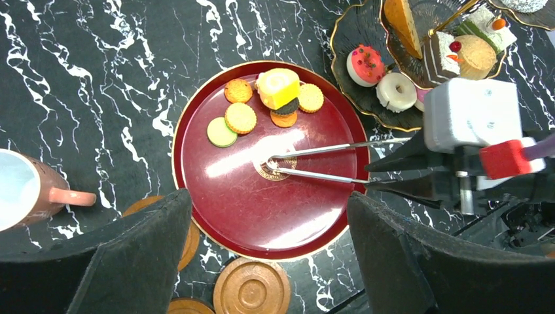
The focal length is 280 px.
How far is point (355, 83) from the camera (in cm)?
48.4
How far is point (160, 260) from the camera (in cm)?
10.9
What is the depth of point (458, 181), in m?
0.206
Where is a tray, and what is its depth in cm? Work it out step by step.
Position in the image: (272, 215)
Edge pixels: (266, 259), (271, 61)
Span in the image = √((271 − 266)² + (259 − 61)²) = 198 px
True span ≈ 29.7 cm
Distance = focal length × true span ÷ span in the image = 280 × 29.7 ÷ 198 = 42.0 cm
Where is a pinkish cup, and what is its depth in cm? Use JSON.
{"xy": [35, 192], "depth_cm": 27.7}
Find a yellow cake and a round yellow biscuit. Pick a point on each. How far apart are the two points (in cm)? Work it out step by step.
Yellow cake: pixel (278, 82), depth ≈ 41.4 cm
Round yellow biscuit: pixel (239, 112), depth ≈ 42.3 cm
Offset across the image ≈ 7.2 cm
Depth offset = 42.3 − 41.4 = 0.9 cm
Straight-line distance = √(offset across the image² + depth offset²) = √(7.2² + 0.9²) = 7.3 cm
